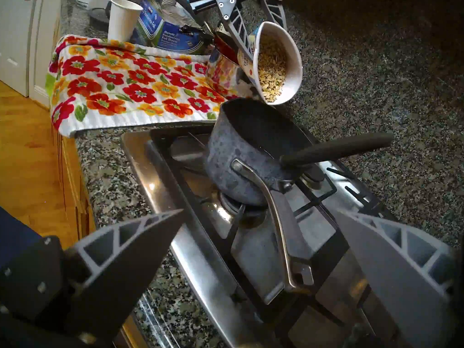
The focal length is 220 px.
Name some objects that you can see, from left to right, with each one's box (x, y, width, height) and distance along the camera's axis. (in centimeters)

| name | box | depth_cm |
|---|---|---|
| floral towel | [46, 35, 194, 101] | 37.2 |
| gray saucepan | [204, 98, 189, 195] | 25.8 |
| white paper cup | [238, 21, 65, 84] | 30.5 |

